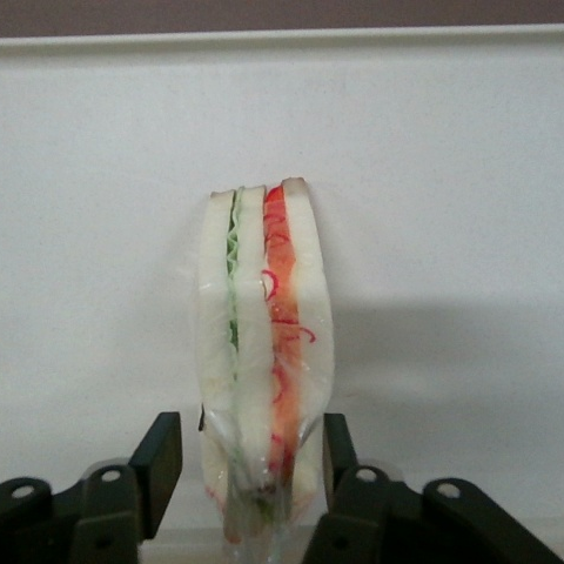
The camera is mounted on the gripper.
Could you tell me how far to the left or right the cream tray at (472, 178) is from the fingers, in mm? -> Right by 103 mm
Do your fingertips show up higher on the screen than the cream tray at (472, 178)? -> No
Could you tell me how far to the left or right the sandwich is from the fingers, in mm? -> Right by 3 mm
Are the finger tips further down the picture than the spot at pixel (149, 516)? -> No
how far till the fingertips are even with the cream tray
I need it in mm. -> 74 mm
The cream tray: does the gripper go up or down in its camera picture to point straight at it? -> Up
